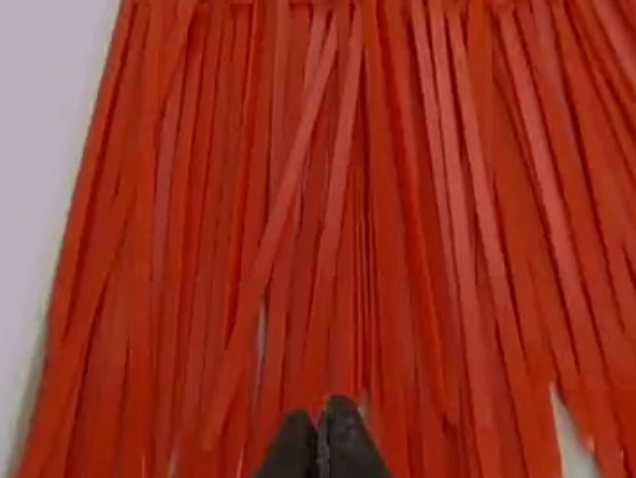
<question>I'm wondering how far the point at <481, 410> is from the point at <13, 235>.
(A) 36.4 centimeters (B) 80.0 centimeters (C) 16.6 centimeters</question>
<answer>C</answer>
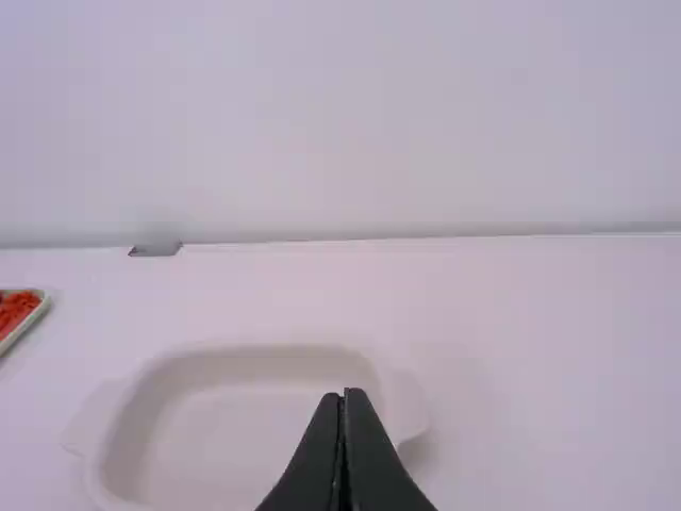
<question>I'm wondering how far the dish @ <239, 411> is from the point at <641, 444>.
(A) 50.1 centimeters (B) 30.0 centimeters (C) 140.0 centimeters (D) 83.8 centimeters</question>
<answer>B</answer>
